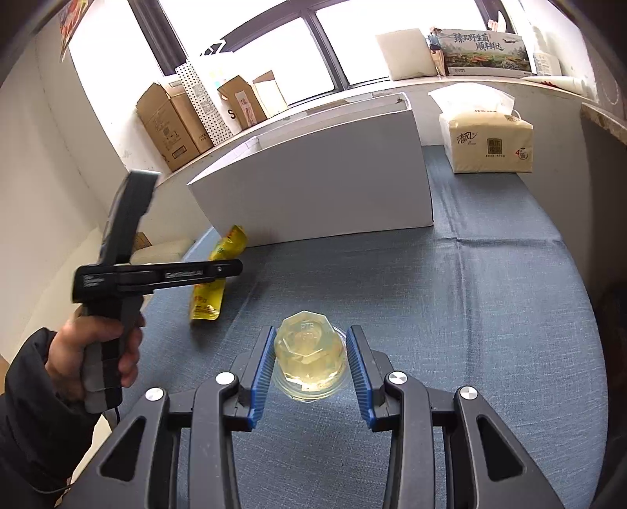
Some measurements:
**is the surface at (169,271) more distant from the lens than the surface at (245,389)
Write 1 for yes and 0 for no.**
1

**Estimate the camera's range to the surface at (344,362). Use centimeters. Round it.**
11

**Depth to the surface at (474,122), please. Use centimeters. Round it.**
21

